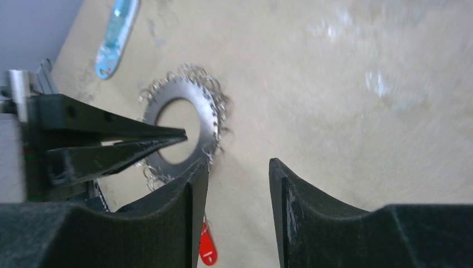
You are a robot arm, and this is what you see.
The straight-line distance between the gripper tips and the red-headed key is 16 cm.
